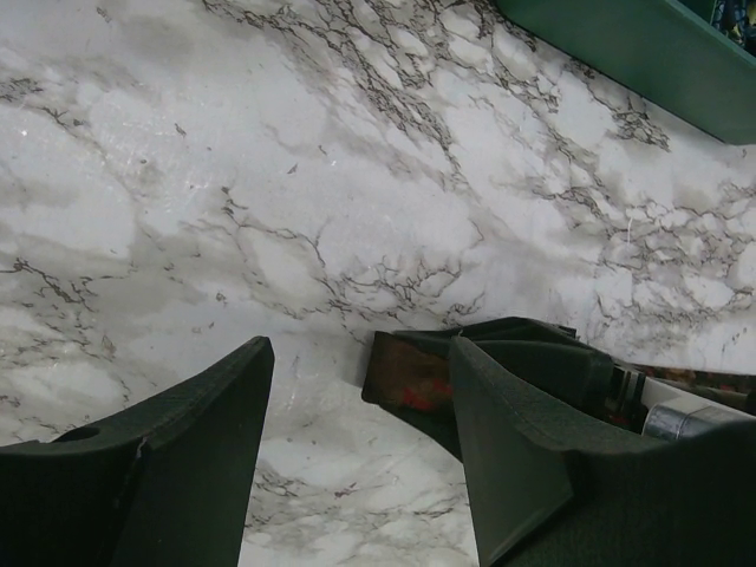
Query: In which lateral direction, left or right, does the green divided tray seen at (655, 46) sit relative to the gripper?
Result: right
Query: How much more forward travel do the fingers need to be level with the green divided tray? I need it in m.
Result: ~0.200 m
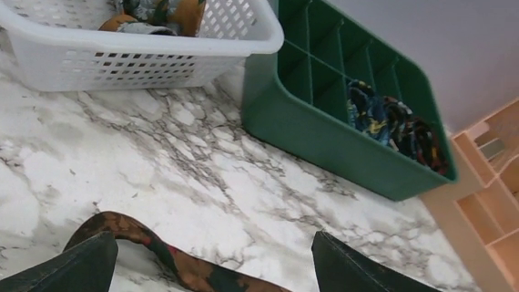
Query: In which lateral direction, left or right, does the green divided tray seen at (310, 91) sit relative to the gripper?
Result: right
Query: How much more forward travel do the fingers need to be level with the white basket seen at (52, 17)? I need it in m.
Result: ~0.279 m
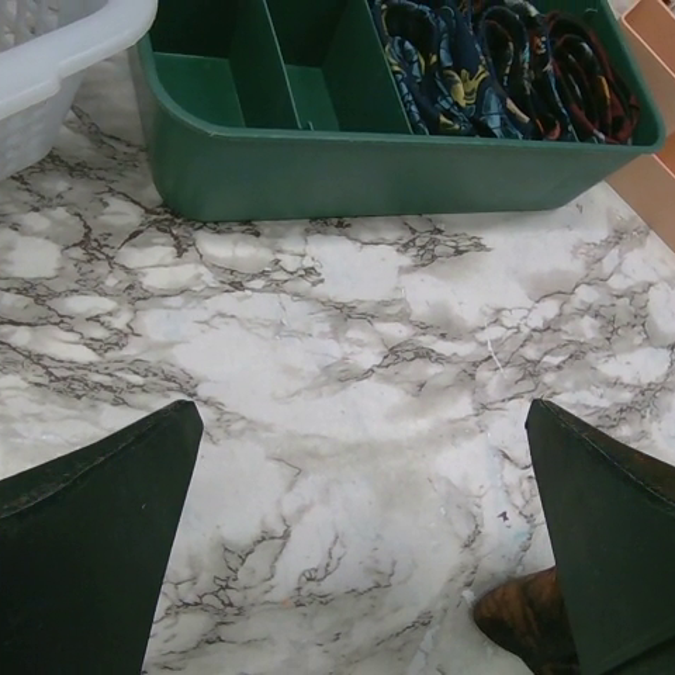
Query: In which lateral direction, left or right, does the green compartment tray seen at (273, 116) sit relative to the gripper?
Result: left
Query: How much more forward travel do the fingers need to be level with the basket seen at (10, 56)? I need it in m.
Result: ~0.088 m
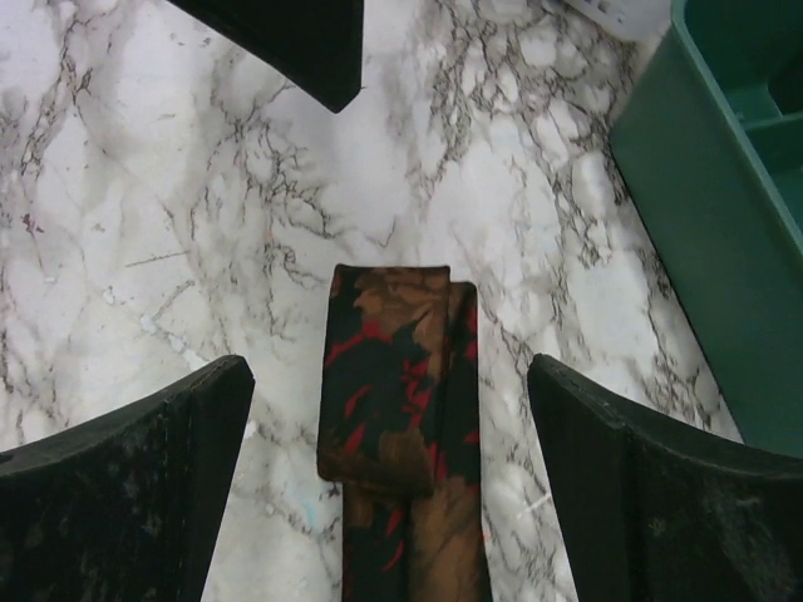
Query: In which lateral direction, left or right, does the green compartment tray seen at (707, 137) sit relative to the gripper?
Result: right
Query: How much more forward travel do the fingers need to be level with the green compartment tray? I need it in m.
Result: ~0.090 m
